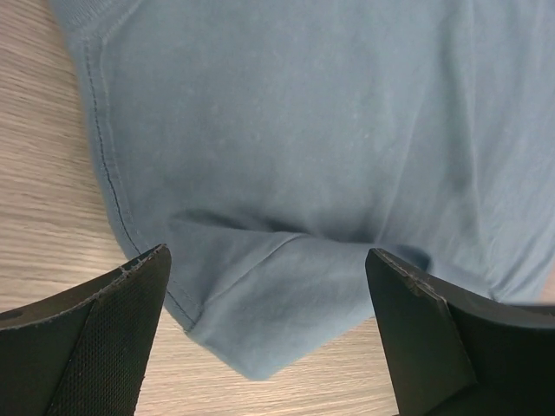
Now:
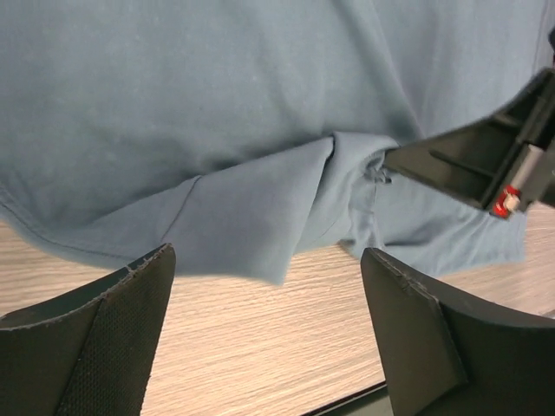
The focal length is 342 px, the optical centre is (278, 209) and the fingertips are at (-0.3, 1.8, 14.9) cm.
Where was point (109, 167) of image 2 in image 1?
[206, 164]
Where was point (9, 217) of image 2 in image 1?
[107, 188]
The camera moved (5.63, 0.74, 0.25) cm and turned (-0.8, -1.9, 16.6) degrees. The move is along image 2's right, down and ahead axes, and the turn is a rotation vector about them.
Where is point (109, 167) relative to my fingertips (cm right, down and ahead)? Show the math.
In image 1: (206, 164)
Lens distortion: small
Corrected for the turn = (206, 164) rotated by (0.8, 1.9, -16.6) degrees = (207, 180)
Parallax in x = 207 − 109 = 98 px
Pixels from centre = 207 − 278 = -71 px
Depth = (focal length × move right − pixels from centre × move ahead) / parallax = (342 × 5.63 − (-71) × 0.25) / 98 = (1925.46 − (-17.75)) / 98 = 1943.21 / 98 = 19.8 cm
Right of the camera = (x − centre x) × depth / focal length = (109 − 278) × 19.8 / 342 = -9.8 cm
Down from the camera = (y − centre y) × depth / focal length = (167 − 209) × 19.8 / 342 = -2.4 cm
From the fingertips = (right, down, depth) − fingertips = (-9.8, -2.4, 19.8) − (-0.3, 1.8, 14.9) = (-9.5, -4.2, 4.9) cm
Between the fingers? no
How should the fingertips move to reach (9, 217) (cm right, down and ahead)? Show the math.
In image 1: (107, 188)
Lens distortion: small
Corrected for the turn = (107, 188) rotated by (0.8, 1.9, -16.6) degrees = (121, 231)
Parallax in x = 121 − 9 = 112 px
Pixels from centre = 121 − 278 = -157 px
Depth = (focal length × move right − pixels from centre × move ahead) / parallax = (342 × 5.63 − (-157) × 0.25) / 112 = (1925.46 − (-39.25)) / 112 = 1964.71 / 112 = 17.5 cm
Right of the camera ≈ -14.0 cm
Down from the camera ≈ 0.4 cm
From the fingertips = (right, down, depth) − fingertips = (-14.0, 0.4, 17.5) − (-0.3, 1.8, 14.9) = (-13.7, -1.4, 2.6) cm
Between the fingers? no
